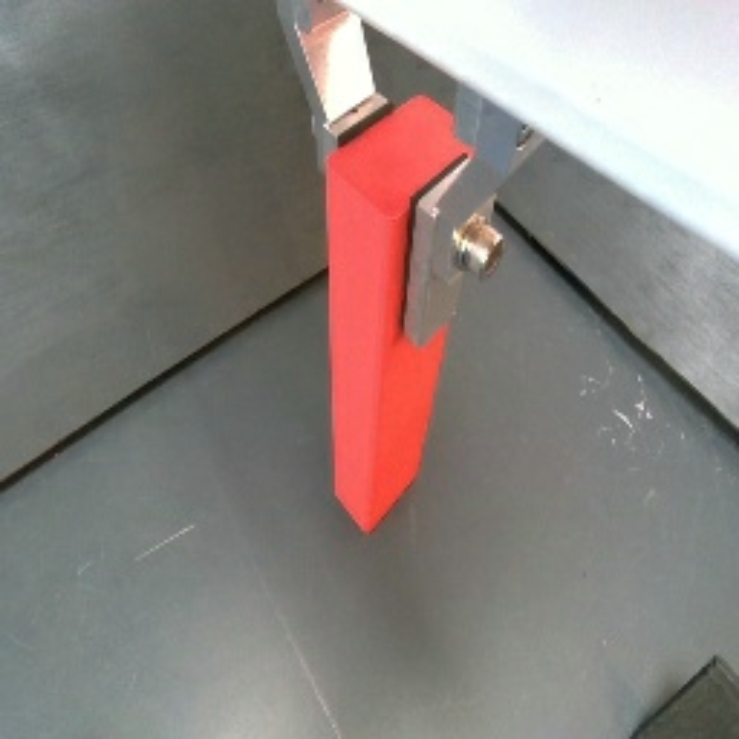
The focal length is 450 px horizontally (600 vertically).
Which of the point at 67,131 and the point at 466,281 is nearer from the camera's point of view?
the point at 67,131

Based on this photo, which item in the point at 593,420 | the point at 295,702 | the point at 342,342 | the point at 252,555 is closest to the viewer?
the point at 342,342

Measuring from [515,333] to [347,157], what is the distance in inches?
7.90

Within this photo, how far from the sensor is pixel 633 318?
0.957 ft

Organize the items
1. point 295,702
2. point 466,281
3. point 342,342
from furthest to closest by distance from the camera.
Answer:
point 466,281 > point 295,702 > point 342,342

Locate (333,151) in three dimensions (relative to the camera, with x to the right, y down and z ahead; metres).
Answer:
(-0.008, -0.049, 0.134)

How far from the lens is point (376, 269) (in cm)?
12.9

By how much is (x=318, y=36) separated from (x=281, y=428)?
16.9 cm

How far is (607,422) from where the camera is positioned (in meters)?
0.270

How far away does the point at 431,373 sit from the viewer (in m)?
0.188

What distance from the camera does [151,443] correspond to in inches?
9.81

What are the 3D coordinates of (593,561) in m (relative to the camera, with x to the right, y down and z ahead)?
(0.120, 0.073, 0.231)

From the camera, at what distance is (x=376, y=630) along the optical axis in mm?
211

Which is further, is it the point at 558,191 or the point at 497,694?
the point at 558,191

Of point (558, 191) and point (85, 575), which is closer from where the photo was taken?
point (85, 575)

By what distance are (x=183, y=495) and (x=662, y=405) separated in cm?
28.5

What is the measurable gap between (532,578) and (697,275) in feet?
0.581

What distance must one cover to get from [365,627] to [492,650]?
0.196 ft

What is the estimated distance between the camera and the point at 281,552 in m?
0.226

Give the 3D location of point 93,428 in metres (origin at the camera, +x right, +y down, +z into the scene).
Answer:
(-0.149, 0.024, 0.251)

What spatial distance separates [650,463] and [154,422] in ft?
0.935

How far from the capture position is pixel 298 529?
232 millimetres

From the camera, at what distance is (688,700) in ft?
0.596
